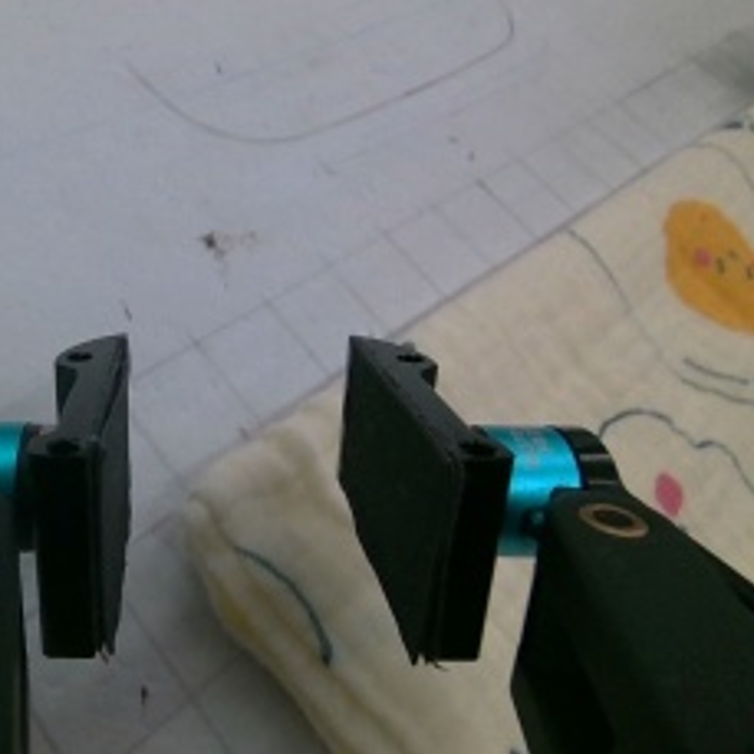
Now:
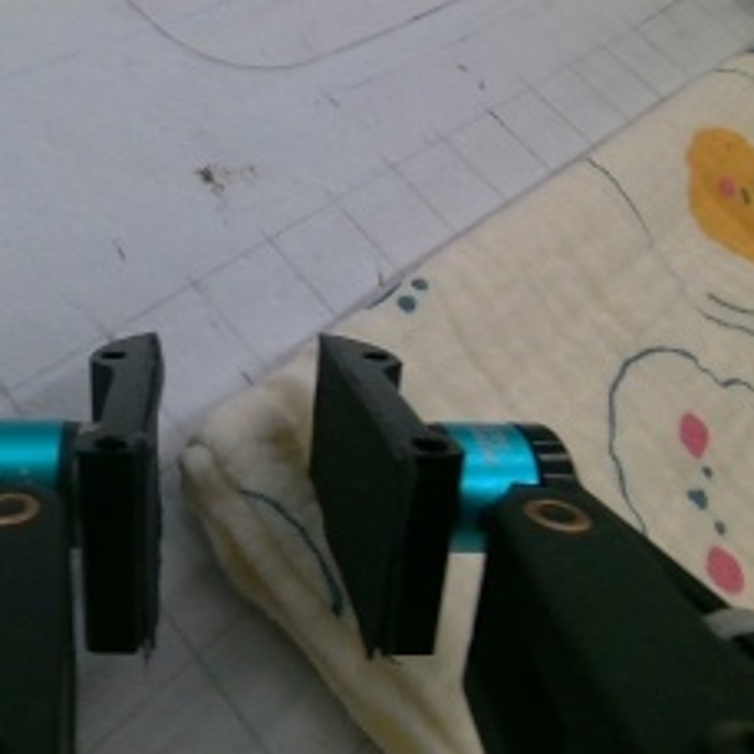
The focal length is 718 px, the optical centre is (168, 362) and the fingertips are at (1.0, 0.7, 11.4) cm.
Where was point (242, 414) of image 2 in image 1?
[239, 468]
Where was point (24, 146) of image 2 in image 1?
[41, 213]
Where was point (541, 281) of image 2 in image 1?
[523, 345]
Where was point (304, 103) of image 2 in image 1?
[303, 173]
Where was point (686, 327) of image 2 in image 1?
[662, 391]
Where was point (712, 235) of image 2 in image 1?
[688, 302]
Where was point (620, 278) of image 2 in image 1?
[598, 344]
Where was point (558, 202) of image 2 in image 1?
[540, 270]
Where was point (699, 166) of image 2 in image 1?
[676, 236]
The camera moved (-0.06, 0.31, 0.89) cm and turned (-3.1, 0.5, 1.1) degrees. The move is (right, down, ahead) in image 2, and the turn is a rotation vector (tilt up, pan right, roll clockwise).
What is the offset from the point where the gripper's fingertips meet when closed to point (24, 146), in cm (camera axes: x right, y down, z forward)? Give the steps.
Same point in image 1: (41, 213)
Lens distortion: small
Corrected for the turn = (41, 213) rotated by (3.1, -0.5, -1.1) degrees = (30, 174)
Shift in y = 174 − 146 = 28 px
Pixels from centre = 174 − 362 = -188 px
Depth = (focal length × move down − pixels from centre × move ahead) / shift = (718 × 0.31 − (-188) × 0.89) / 28 = (222.58 − (-167.32)) / 28 = 389.9 / 28 = 13.9 cm
Right of the camera = (x − centre x) × depth / focal length = (24 − 168) × 13.9 / 718 = -2.8 cm
Down from the camera = (y − centre y) × depth / focal length = (146 − 362) × 13.9 / 718 = -4.2 cm
Offset = (right, down, depth) − fingertips = (-2.8, -4.2, 13.9) − (1.0, 0.7, 11.4) = (-3.8, -4.9, 2.5) cm
Would the fingertips close on that exact spot? no
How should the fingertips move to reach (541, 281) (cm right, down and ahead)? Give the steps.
Same point in image 1: (523, 345)
Lens distortion: small
Corrected for the turn = (523, 345) rotated by (3.1, -0.5, -1.1) degrees = (516, 299)
Shift in x = 516 − 541 = -25 px
Pixels from centre = 516 − 168 = 348 px
Depth = (focal length × move right − pixels from centre × move ahead) / shift = (718 × (-0.06) − 348 × 0.89) / (-25) = (-43.08 − 309.72) / (-25) = -352.8 / (-25) = 14.1 cm
Right of the camera = (x − centre x) × depth / focal length = (541 − 168) × 14.1 / 718 = 7.3 cm
Down from the camera = (y − centre y) × depth / focal length = (281 − 362) × 14.1 / 718 = -1.6 cm
Offset = (right, down, depth) − fingertips = (7.3, -1.6, 14.1) − (1.0, 0.7, 11.4) = (6.3, -2.3, 2.7) cm
Would the fingertips close on that exact spot? no
